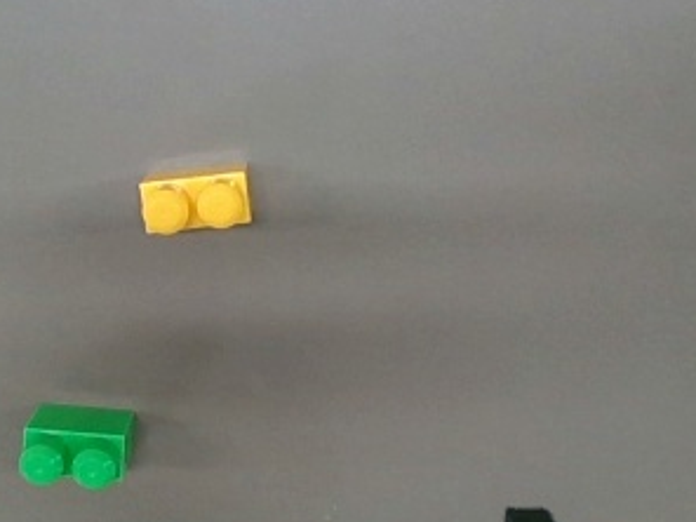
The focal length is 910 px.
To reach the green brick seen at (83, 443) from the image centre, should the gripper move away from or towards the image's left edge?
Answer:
towards
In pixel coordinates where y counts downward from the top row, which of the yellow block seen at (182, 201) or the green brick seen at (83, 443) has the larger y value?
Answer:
the green brick
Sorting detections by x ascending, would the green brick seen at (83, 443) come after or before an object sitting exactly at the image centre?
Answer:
before
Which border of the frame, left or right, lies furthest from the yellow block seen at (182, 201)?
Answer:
right
